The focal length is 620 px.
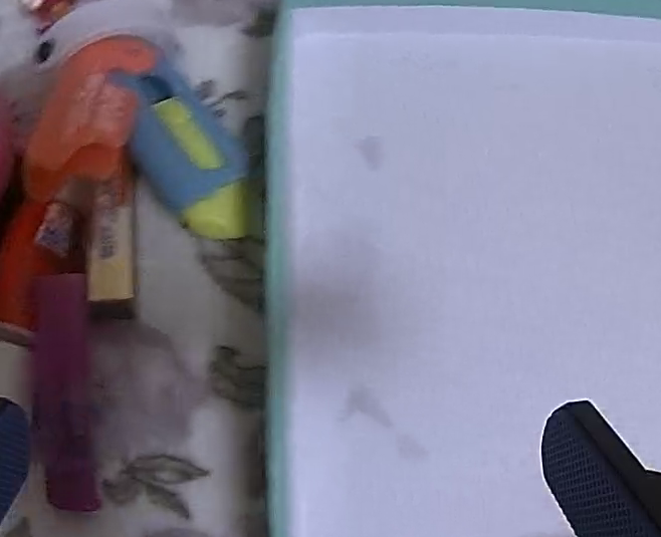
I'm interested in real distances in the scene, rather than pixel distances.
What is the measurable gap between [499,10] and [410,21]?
0.04 meters

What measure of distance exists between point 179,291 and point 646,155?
0.20m

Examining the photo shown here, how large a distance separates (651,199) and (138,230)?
20.6 centimetres

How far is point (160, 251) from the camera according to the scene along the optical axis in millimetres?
224

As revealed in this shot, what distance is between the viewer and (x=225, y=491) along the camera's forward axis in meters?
0.20

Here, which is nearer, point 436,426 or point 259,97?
point 436,426

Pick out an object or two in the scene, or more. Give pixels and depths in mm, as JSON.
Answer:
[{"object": "purple pen", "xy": [66, 398], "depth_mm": 187}]

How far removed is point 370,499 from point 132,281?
108mm

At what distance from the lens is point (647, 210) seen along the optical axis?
227mm

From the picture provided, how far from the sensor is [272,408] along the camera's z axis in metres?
0.18

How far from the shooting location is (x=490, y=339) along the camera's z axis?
21.0 cm

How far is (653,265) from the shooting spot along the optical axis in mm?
219

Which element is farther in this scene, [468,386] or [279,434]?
[468,386]

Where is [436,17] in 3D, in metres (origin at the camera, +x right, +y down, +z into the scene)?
(0.047, -0.107, 0.247)

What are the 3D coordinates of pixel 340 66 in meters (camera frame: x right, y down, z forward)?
(0.005, -0.084, 0.250)

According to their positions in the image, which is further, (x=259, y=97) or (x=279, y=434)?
(x=259, y=97)

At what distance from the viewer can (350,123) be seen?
0.24 m

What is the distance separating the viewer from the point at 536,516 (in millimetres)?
189
